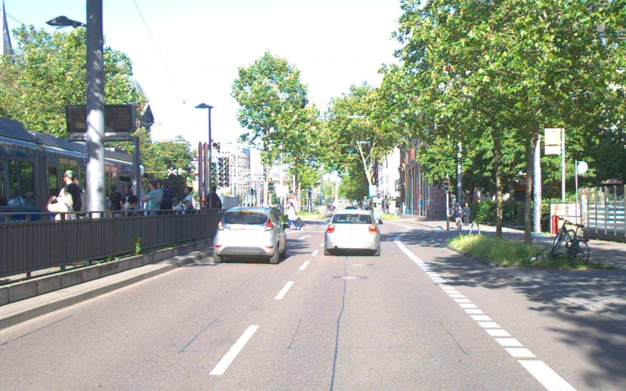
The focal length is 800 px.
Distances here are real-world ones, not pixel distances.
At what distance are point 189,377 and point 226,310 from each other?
4758 millimetres

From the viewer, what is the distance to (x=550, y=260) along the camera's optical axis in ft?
64.1

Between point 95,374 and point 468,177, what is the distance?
66.4 meters

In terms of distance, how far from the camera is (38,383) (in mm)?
7163

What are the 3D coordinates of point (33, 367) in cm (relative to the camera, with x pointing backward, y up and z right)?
(-792, -158, -269)

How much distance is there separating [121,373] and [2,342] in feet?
7.65

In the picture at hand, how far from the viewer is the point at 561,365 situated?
778 centimetres

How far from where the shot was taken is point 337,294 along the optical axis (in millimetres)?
14246

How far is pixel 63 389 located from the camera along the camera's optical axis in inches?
272

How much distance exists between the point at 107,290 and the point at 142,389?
7.27 metres

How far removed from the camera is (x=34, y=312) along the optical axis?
10.9 metres

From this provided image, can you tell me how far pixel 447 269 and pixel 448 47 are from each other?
6755mm

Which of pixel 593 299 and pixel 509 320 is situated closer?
pixel 509 320

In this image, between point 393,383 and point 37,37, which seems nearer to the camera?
point 393,383

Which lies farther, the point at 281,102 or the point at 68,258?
the point at 281,102

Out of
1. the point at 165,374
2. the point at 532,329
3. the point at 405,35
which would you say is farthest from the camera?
the point at 405,35

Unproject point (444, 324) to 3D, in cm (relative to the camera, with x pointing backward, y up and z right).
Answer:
(-1068, -167, 177)

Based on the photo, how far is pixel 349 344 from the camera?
9.14m

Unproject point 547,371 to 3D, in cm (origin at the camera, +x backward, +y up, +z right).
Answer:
(-751, -161, 225)

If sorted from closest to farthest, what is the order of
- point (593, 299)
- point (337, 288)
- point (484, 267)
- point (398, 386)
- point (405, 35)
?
point (398, 386)
point (593, 299)
point (337, 288)
point (484, 267)
point (405, 35)

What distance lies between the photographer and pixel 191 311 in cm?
1200

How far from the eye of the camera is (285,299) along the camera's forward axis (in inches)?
531

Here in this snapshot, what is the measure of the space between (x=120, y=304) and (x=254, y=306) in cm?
211
